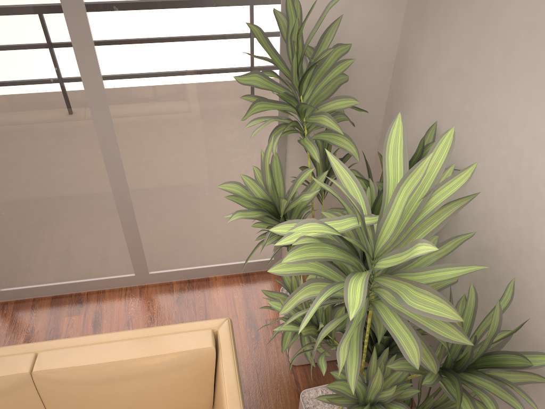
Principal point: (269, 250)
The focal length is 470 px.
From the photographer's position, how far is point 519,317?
180cm

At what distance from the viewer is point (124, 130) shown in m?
2.61

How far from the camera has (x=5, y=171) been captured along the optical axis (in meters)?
2.66

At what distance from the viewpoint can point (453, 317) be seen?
3.64 ft

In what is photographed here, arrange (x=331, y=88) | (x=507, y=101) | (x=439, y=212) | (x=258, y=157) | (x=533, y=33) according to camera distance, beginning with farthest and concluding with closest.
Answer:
1. (x=258, y=157)
2. (x=331, y=88)
3. (x=507, y=101)
4. (x=533, y=33)
5. (x=439, y=212)

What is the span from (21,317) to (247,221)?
5.63 ft

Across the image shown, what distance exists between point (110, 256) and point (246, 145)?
125 cm

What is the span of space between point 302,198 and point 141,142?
3.86 feet

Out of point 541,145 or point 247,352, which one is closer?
point 541,145

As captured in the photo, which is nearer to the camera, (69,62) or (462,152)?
(462,152)

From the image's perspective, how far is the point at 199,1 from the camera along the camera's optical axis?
7.30 ft

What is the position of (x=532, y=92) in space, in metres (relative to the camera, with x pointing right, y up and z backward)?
(0.90, 0.54, -1.60)

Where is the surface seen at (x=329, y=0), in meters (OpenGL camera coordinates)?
(0.30, 1.24, -2.33)

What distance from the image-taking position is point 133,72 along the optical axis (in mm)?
2399

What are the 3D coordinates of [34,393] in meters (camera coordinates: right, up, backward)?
(-1.05, -0.64, -2.09)

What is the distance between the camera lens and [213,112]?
2628 mm

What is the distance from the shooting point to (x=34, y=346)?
2.17 m

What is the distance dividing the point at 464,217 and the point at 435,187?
1.07 meters

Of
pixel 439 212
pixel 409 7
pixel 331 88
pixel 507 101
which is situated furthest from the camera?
pixel 409 7

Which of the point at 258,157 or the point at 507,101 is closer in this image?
the point at 507,101

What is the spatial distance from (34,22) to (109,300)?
1869 millimetres

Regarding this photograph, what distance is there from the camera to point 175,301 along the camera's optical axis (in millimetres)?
3394

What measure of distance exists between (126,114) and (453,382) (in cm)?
207
